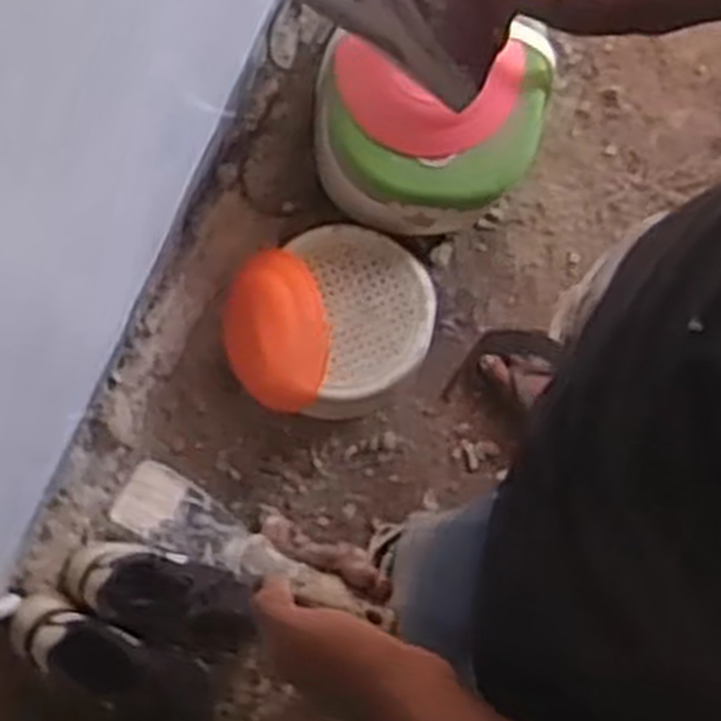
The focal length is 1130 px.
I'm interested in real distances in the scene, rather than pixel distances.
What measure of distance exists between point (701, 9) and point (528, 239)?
0.994 metres

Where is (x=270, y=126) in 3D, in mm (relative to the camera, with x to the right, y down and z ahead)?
(-121, -316, 1500)

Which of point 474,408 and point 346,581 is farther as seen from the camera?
point 474,408

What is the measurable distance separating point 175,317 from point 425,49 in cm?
88.7

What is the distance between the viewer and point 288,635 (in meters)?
0.616

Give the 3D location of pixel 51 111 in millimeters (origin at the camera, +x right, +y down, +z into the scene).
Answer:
(-216, -174, 766)

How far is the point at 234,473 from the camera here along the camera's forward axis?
4.926ft

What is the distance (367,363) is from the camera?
1377mm

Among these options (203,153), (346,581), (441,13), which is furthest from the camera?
(203,153)

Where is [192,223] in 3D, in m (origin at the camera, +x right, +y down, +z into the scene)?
(-0.217, -0.178, 1.439)

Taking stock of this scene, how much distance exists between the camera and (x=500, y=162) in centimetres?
130.0

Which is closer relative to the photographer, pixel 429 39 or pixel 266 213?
pixel 429 39

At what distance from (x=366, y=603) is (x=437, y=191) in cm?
72.2

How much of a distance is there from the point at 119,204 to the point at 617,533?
0.718 m

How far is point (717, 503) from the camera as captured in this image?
0.415m

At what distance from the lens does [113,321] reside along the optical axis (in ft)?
4.103

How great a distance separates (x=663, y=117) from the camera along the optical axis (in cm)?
154.3

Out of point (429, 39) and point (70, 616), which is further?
point (70, 616)

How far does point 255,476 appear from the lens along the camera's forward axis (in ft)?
4.935

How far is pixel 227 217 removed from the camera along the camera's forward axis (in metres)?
1.454

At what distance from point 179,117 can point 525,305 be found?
60.4 cm

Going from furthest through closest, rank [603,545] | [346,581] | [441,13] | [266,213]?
[266,213] > [346,581] > [441,13] > [603,545]

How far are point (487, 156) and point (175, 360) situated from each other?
18.70 inches
